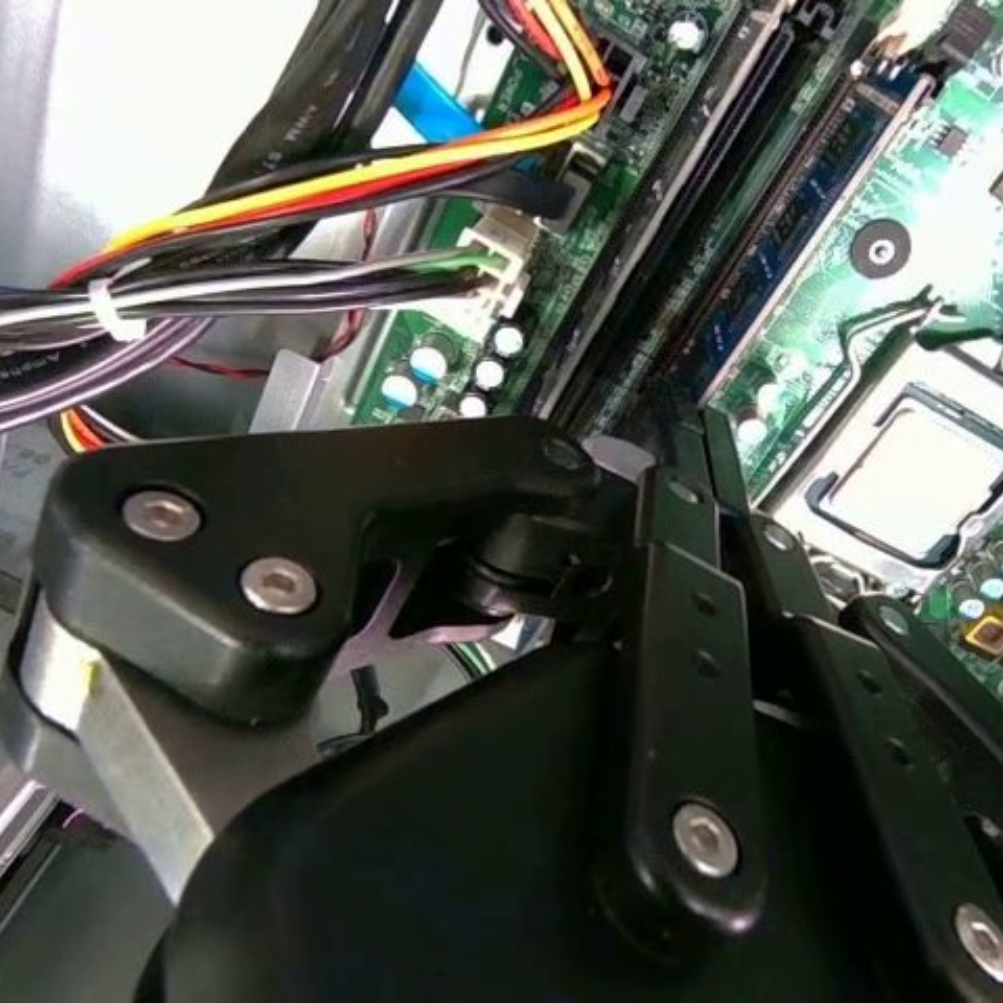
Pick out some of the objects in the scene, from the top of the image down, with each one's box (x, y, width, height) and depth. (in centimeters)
1. blue cable: [395, 63, 86, 79], 12.1 cm
2. blue RAM stick: [685, 71, 239, 324], 14.8 cm
3. white power connector: [458, 205, 79, 117], 15.0 cm

